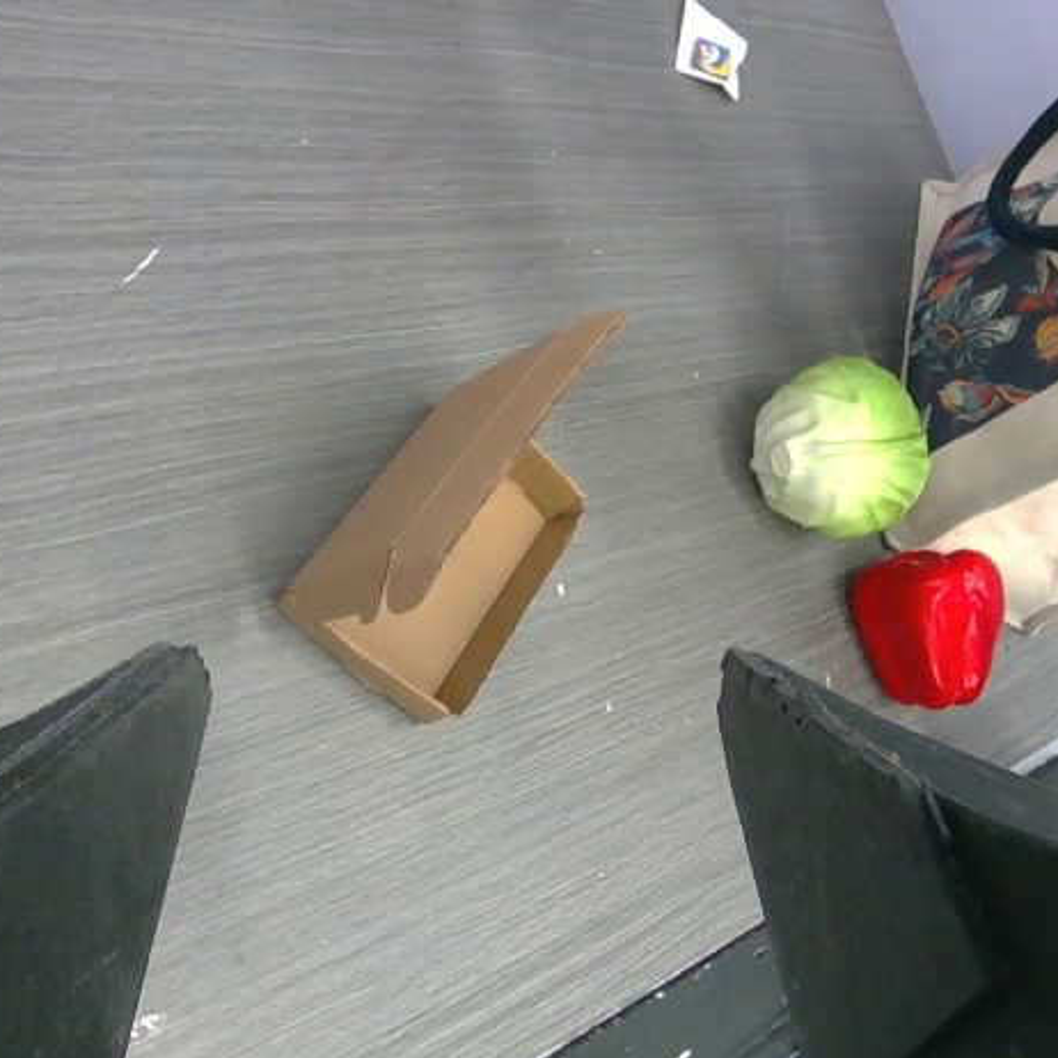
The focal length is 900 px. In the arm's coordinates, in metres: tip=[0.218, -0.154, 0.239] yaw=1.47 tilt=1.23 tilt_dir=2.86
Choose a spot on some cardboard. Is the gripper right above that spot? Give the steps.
Cardboard: pixel (429, 571)
Going straight down, the gripper lands at: (187, 766)
Error right in the picture: about 0.043 m
Error up in the picture: about 0.051 m
Picture right, in the arm's axes = (cos(yaw), sin(yaw)) = (cos(1.47), sin(1.47)) = (0.101, 0.995)
Picture up, in the arm's axes = (-sin(yaw), cos(yaw)) = (-0.995, 0.101)
Move = error right * picture right + error up * picture up = 0.043 * (0.101, 0.995) + 0.051 * (-0.995, 0.101) = (-0.046, 0.048) m
Goal = tip + move = (0.218, -0.154) + (-0.046, 0.048) = (0.172, -0.106) m
Length of the move = sqrt((-0.046)^2 + 0.048^2) = 0.066 m
Lined up (within 0.02 m)? 0.066 >= 0.02, so no
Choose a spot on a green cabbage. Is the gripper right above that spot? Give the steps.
Green cabbage: pixel (841, 459)
Going straight down, the gripper lands at: (187, 766)
Error right in the picture: about 0.303 m
Error up in the picture: about 0.162 m
Picture right, in the arm's axes = (cos(yaw), sin(yaw)) = (cos(1.47), sin(1.47)) = (0.101, 0.995)
Picture up, in the arm's axes = (-sin(yaw), cos(yaw)) = (-0.995, 0.101)
Move = error right * picture right + error up * picture up = 0.303 * (0.101, 0.995) + 0.162 * (-0.995, 0.101) = (-0.131, 0.318) m
Goal = tip + move = (0.218, -0.154) + (-0.131, 0.318) = (0.087, 0.164) m
Length of the move = sqrt((-0.131)^2 + 0.318^2) = 0.344 m
Lined up (within 0.02 m)? 0.344 >= 0.02, so no
